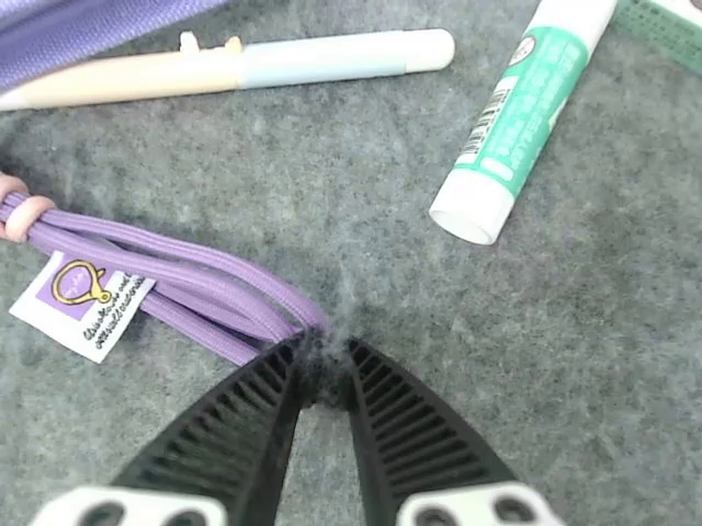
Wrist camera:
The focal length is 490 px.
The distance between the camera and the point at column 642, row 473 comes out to 13.3 cm.
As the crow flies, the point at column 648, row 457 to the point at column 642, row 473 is 0.5 cm.
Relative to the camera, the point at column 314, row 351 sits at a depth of 12.5 cm.
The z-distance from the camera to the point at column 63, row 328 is 12.9 cm.
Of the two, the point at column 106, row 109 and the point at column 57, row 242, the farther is the point at column 106, row 109.
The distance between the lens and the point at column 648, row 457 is 13.3 cm.
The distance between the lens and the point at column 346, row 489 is 13.2 cm.
